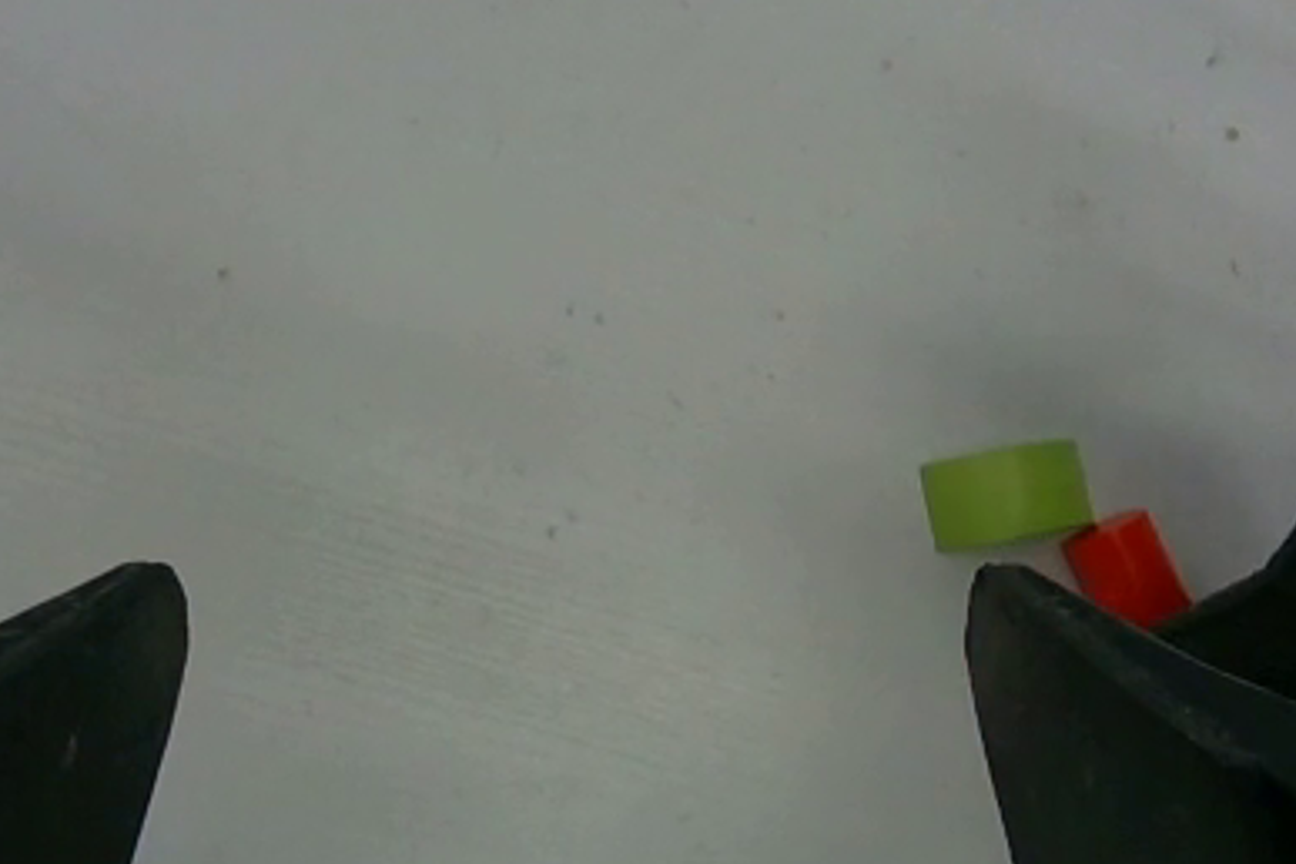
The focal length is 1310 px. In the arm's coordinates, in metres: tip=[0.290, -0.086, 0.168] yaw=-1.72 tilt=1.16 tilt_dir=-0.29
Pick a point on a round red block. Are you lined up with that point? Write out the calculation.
Round red block: at (1123, 564)
Spot straight below the gripper: (375, 751)
Error right in the image ≈ 0.199 m
Error up in the image ≈ 0.052 m
Image right, in the arm's axes = (cos(yaw), sin(yaw)) = (cos(-1.72), sin(-1.72)) = (-0.149, -0.989)
Image up, in the arm's axes = (-sin(yaw), cos(yaw)) = (0.989, -0.149)
Move = error right · image right + error up · image up = 0.199 · (-0.149, -0.989) + 0.052 · (0.989, -0.149) = (0.022, -0.205) m
Target = tip + move = (0.290, -0.086) + (0.022, -0.205) = (0.312, -0.291) m
Distance to move = √(0.022² + (-0.205)²) = 0.206 m
Lined up (within 0.02 m)? 0.206 ≥ 0.02, so no
